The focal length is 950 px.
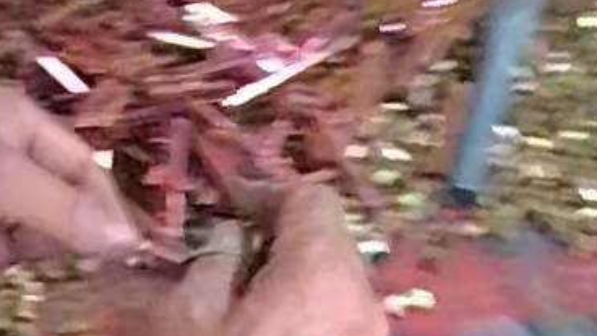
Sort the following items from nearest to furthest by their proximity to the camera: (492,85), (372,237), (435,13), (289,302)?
(289,302) < (372,237) < (492,85) < (435,13)

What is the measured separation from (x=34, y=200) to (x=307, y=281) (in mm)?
109

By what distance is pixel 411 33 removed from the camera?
76.9 cm

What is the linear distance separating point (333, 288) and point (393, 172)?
0.37 m

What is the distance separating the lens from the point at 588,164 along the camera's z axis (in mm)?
652

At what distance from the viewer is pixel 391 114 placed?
2.264 ft

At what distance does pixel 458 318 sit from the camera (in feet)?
1.83

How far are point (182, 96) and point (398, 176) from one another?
0.16 metres

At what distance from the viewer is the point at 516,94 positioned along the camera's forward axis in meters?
0.70

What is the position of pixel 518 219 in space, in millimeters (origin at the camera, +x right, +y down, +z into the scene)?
(143, 34, 623)

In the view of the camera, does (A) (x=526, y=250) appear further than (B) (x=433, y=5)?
No

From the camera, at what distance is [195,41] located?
66.4 centimetres

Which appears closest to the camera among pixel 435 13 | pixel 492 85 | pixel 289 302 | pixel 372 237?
pixel 289 302

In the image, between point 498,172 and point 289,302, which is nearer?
point 289,302

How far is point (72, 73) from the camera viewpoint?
63.7 centimetres

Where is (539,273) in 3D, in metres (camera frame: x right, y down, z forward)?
(0.149, 0.065, 0.591)

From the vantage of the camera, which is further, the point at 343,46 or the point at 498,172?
the point at 343,46

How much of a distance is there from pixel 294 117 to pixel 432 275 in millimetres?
150

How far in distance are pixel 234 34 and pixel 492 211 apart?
216 millimetres

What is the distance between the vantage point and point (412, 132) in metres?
0.68

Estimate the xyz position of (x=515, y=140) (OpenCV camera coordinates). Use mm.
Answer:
(152, -19, 671)

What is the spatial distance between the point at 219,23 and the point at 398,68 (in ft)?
0.46

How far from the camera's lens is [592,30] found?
2.504 feet
